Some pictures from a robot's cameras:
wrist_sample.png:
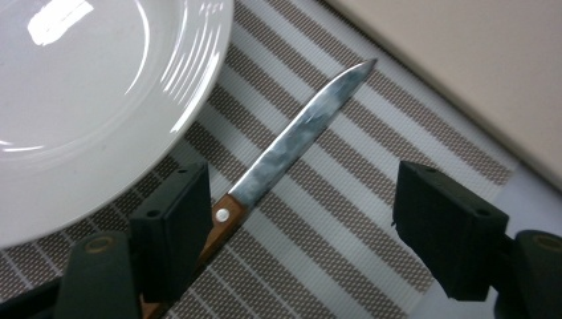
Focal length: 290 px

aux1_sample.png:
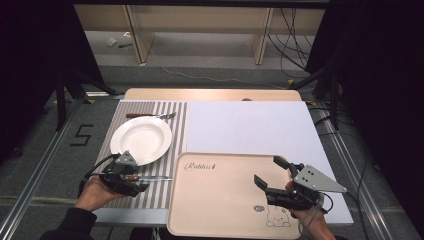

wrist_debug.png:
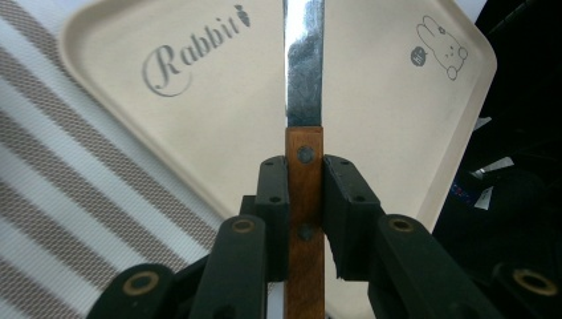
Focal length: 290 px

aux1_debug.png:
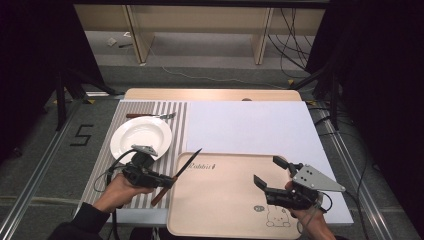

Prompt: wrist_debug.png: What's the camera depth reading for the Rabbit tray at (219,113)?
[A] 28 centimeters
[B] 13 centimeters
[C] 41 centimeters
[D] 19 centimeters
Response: [D]

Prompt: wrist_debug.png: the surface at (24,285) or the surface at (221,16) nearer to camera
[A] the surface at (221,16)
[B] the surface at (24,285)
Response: [B]

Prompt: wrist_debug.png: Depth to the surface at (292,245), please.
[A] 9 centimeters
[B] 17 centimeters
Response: [A]

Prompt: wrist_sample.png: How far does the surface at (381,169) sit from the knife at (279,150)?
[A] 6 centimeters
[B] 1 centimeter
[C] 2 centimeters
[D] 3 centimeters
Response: [A]

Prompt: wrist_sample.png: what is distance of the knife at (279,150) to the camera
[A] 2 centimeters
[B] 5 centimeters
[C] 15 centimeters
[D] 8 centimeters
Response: [C]

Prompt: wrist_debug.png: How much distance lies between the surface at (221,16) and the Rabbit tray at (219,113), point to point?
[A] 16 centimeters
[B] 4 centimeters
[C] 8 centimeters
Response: [C]

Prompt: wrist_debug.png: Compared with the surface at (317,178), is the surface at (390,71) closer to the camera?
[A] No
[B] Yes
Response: [A]

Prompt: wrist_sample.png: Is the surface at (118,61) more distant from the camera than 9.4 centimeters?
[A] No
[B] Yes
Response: [B]

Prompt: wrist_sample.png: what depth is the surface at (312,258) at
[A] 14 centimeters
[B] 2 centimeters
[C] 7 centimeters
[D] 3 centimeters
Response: [A]

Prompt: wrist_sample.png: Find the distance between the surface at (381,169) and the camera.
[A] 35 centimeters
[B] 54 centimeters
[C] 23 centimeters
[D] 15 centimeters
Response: [D]

